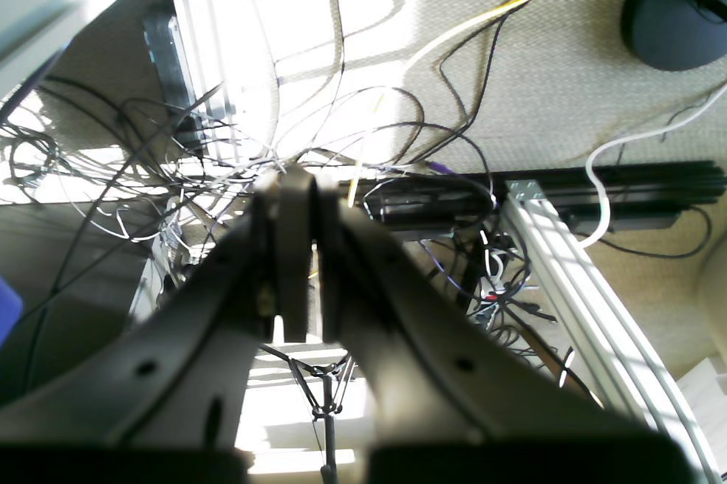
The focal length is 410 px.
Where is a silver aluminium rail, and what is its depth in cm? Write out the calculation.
Position in the image: (580, 287)
Opposite edges: (580, 356), (635, 322)
Size in the image = sqrt((635 - 580)**2 + (356 - 322)**2) = 65 px
Real size ~ 8.8 cm
Depth = focal length * real size / size in the image = 410 * 8.8 / 65 = 55.5 cm
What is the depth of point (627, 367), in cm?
50.3
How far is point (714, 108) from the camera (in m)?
0.658
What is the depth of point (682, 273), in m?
0.947
